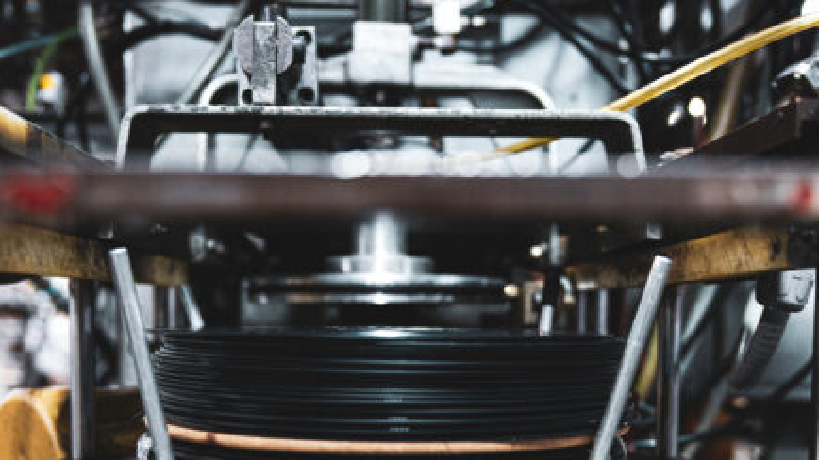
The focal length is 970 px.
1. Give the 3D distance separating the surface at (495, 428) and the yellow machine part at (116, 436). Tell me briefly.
0.549 m
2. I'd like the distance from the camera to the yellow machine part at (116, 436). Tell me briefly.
Somewhere near 1.176 m.
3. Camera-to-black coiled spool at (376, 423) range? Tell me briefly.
Its depth is about 0.815 m.
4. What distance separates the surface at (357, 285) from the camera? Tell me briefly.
1.226 m from the camera.
